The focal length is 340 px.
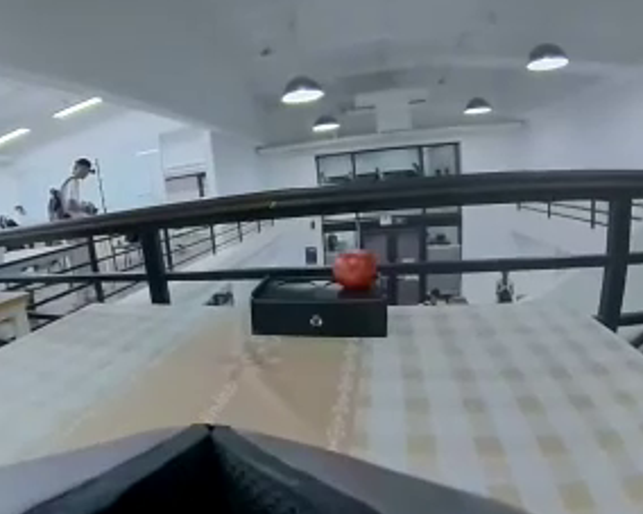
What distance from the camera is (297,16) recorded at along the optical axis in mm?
4041

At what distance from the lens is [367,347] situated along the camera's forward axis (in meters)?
0.578

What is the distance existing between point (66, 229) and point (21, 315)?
0.415 m

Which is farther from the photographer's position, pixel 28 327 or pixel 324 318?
pixel 28 327

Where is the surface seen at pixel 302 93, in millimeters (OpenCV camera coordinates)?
(-166, -2089, 4221)

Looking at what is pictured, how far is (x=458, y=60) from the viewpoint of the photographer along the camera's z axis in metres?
5.585

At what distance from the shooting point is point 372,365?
52.1 centimetres

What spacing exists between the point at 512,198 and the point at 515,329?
1.392 ft

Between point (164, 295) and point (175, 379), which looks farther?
point (164, 295)

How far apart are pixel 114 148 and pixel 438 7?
545.0cm

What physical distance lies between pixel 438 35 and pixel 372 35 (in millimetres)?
1044

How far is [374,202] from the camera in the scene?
92.9 centimetres

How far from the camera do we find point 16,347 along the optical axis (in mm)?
523

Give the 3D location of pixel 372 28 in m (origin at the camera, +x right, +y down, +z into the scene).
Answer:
(0.895, -3.235, 4.559)

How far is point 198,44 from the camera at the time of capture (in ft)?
12.470

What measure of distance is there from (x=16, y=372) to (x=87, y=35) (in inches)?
125.26

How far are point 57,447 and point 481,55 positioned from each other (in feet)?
23.079

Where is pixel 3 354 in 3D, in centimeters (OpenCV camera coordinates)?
(-64.0, 21.2, 48.9)

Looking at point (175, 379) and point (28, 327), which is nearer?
point (175, 379)

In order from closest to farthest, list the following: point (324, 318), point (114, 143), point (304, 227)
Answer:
1. point (324, 318)
2. point (114, 143)
3. point (304, 227)

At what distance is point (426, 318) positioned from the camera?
69.3 cm

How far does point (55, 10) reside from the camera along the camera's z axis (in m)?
1.818

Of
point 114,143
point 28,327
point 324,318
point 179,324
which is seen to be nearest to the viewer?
point 324,318
